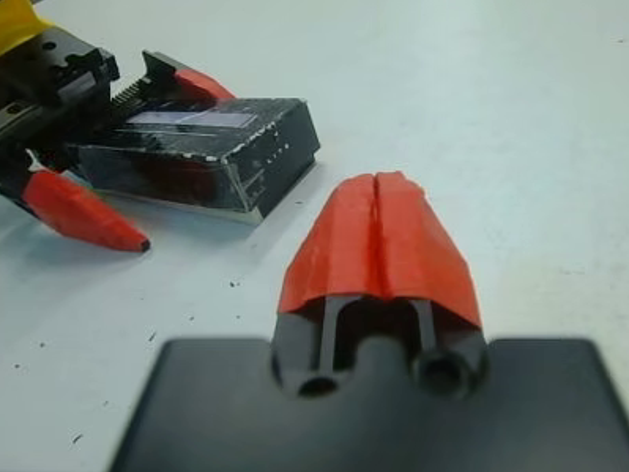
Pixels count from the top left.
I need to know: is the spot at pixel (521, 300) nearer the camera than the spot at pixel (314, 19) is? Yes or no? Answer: Yes.
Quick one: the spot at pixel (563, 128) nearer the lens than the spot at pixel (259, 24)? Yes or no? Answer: Yes.
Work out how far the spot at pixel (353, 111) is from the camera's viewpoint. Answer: The spot at pixel (353, 111) sits about 24.4 centimetres away.
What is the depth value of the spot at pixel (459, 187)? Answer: 17.6 centimetres.
